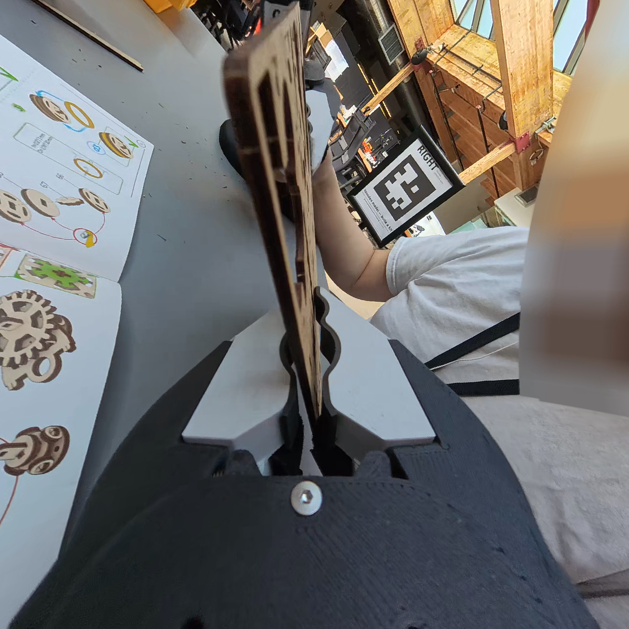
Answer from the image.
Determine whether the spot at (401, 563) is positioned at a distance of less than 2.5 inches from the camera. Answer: Yes
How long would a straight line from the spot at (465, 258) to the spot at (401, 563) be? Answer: 15.6 inches
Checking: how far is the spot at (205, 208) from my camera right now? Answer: 9.7 inches
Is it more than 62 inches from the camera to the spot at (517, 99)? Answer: Yes
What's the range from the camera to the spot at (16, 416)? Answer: 3.4 inches
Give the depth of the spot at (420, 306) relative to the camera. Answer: 14.1 inches
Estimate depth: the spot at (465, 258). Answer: 14.4 inches
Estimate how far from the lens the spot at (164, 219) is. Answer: 7.8 inches
